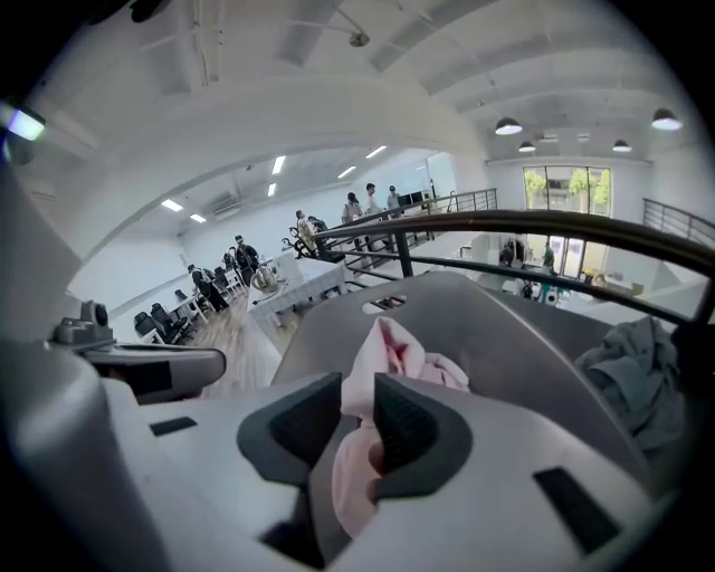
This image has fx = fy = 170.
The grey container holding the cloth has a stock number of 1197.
<question>Need depth of the spot at pixel [502, 330] from the camera. Use centimetres. Digits only.</question>
<answer>15.9</answer>
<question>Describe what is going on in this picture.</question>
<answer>A gripper with two black jaws is holding a piece of pink cloth over a grey container. Behind it is a bright white room with a dark railing, tables and office chairs. Several people are standing around in the background, and a large window shows greenery outside.</answer>
<question>Work out how far the pink garment at [408, 359] is from the camera's viewpoint. Use centimetres. Digits only.</question>
<answer>24.2</answer>
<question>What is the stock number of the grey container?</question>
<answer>Stock number 1197</answer>
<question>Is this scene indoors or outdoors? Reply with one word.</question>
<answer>Indoors</answer>
<question>Is the spot at pixel [467, 306] at less than 12 centimetres from the camera? Answer yes or no.</question>
<answer>no</answer>
<question>Camera-to-spot at pixel [361, 334] range (centimetres)? Digits only.</question>
<answer>28.8</answer>
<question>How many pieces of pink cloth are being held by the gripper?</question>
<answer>The gripper is holding one piece of pink cloth.</answer>
